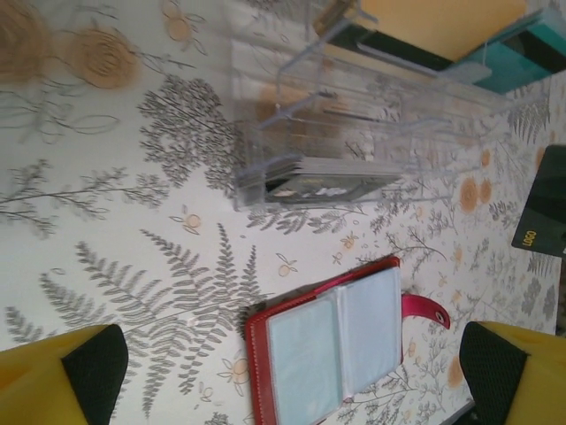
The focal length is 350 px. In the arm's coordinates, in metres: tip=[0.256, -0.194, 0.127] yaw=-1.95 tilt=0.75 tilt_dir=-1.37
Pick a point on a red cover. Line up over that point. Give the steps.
Red cover: at (413, 305)
Where the gripper would land: (160, 268)
Gap right in the picture ≈ 0.223 m
Gap up in the picture ≈ -0.068 m
Picture right, in the arm's axes = (cos(yaw), sin(yaw)) = (cos(-1.95), sin(-1.95)) = (-0.370, -0.929)
Picture up, in the arm's axes = (-sin(yaw), cos(yaw)) = (0.929, -0.370)
Move = gap right × picture right + gap up × picture up = 0.223 × (-0.370, -0.929) + (-0.068) × (0.929, -0.370) = (-0.146, -0.182) m
New position = tip + move = (0.256, -0.194) + (-0.146, -0.182) = (0.110, -0.376) m
Length of the move = √((-0.146)² + (-0.182)²) = 0.233 m
Lined up to begin with (within 0.02 m)? 0.233 ≥ 0.02, so no
